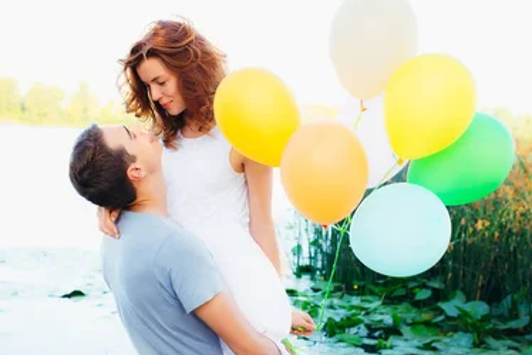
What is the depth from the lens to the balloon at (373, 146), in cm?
216.2
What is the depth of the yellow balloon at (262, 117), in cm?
181.2
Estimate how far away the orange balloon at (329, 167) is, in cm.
176.1
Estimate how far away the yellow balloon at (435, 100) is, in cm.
189.2
